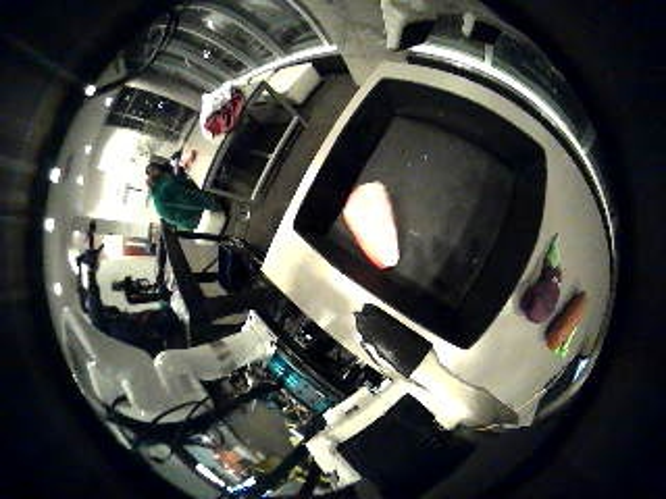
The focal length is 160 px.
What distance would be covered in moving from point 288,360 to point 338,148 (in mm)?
555

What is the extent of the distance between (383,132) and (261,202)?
145.2 cm

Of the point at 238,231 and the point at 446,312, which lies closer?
the point at 446,312

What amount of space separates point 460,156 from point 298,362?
0.678 m

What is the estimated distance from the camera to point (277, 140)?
4.645 feet

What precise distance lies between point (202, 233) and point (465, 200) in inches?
57.85

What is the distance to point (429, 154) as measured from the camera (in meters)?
0.299

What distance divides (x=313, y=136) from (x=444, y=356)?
170.0cm

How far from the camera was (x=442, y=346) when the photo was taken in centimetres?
27.5

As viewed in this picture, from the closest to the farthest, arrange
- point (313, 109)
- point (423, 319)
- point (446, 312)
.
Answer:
point (423, 319) → point (446, 312) → point (313, 109)

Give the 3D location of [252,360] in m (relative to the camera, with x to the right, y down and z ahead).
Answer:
(-0.234, 0.345, 0.375)

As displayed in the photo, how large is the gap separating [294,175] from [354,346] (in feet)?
4.550

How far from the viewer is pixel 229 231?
1.736 metres

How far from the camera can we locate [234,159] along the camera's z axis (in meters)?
1.810

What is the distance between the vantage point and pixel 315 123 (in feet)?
4.191

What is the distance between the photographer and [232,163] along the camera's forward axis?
1.822 metres

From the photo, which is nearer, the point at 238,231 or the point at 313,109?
the point at 313,109

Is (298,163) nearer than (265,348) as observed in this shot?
No

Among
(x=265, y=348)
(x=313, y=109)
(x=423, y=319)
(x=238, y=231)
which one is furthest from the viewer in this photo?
(x=238, y=231)

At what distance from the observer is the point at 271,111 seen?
1553 mm

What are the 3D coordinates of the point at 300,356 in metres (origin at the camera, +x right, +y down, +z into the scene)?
(-0.085, 0.311, 0.382)

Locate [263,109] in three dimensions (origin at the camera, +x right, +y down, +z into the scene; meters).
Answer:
(-0.961, -1.960, 1.653)

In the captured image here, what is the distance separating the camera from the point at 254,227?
1524 mm
